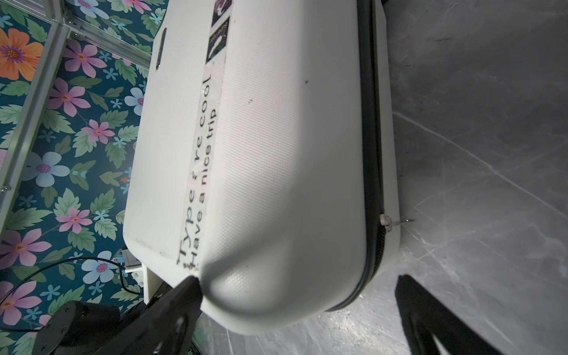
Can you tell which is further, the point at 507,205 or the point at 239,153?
the point at 507,205

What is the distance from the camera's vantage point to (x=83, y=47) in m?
0.586

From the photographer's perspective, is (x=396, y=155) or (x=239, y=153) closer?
(x=239, y=153)

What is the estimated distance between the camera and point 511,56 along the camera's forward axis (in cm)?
19.2

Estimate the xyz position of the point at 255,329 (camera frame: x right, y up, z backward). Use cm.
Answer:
(-1.9, -6.7, -9.0)

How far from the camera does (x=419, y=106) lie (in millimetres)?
240

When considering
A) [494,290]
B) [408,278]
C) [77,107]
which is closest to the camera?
[408,278]

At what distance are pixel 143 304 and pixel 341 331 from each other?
14.61 inches

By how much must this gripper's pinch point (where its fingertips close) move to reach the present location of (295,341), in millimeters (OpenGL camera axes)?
(-1, -190, -204)

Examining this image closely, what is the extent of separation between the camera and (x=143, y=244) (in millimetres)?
164

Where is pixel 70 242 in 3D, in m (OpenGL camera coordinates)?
(-0.645, -0.189, -0.565)

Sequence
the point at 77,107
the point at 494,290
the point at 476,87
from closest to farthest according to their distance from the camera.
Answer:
the point at 494,290, the point at 476,87, the point at 77,107

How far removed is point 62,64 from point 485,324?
991mm

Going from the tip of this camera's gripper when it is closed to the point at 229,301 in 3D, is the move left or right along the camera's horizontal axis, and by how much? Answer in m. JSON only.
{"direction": "left", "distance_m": 0.029}

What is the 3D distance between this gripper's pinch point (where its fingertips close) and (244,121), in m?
0.078

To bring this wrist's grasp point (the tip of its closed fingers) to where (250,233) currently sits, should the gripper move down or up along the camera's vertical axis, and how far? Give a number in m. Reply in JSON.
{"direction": "up", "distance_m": 0.024}

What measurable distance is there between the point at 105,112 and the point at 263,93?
0.796 m

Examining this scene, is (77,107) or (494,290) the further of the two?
(77,107)

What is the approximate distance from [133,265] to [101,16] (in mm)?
649

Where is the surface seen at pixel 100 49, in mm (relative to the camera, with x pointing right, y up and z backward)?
(-606, 351, -611)

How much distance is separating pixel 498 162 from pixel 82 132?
36.12 inches

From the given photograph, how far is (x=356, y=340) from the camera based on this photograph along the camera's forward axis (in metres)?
0.241

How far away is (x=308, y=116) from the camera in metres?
0.092

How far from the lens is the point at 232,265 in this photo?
0.296 ft

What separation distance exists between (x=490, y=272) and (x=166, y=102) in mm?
328

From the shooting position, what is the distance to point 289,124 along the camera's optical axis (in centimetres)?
9.1

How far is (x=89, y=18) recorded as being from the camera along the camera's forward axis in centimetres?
55.1
